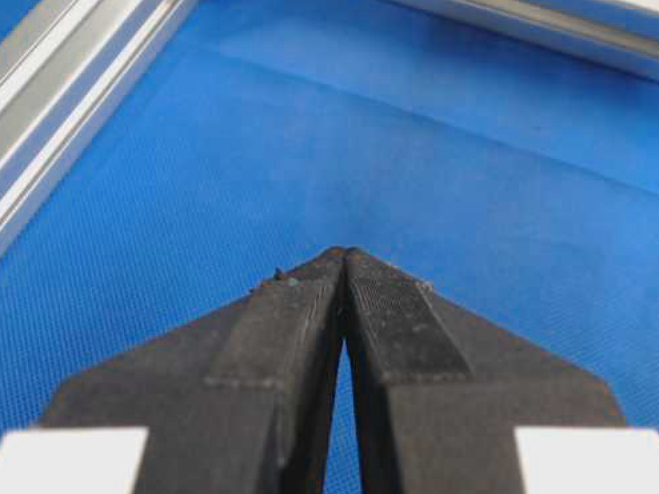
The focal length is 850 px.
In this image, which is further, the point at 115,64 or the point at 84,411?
the point at 115,64

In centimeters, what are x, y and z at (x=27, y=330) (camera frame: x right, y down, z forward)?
(-8.1, 2.2, 22.8)

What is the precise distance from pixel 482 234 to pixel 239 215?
7.3 cm

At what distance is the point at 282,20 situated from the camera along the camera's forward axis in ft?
1.001

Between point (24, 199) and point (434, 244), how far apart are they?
0.390 feet

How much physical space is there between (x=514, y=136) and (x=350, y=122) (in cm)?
5.4

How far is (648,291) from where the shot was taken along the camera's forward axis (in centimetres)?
24.5

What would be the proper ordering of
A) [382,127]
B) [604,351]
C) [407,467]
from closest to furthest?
[407,467], [604,351], [382,127]

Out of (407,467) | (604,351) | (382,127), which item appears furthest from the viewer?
(382,127)

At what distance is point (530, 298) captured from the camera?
0.790ft

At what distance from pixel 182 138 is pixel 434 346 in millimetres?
194

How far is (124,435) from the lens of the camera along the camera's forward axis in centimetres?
7.1

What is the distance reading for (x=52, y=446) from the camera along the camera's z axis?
7.0cm

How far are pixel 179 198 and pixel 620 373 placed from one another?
136 millimetres

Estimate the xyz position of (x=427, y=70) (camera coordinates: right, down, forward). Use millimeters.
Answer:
(34, -61, 294)

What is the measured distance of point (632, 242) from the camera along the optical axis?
0.836 feet

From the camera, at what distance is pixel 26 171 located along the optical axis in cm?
24.3

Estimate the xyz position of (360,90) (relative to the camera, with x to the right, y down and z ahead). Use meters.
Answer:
(0.011, -0.053, 0.287)

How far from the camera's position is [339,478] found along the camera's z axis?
0.676 ft

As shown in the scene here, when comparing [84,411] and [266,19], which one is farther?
[266,19]

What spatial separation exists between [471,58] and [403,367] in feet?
0.764

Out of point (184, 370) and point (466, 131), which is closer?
point (184, 370)

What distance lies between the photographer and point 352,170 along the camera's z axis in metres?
0.266
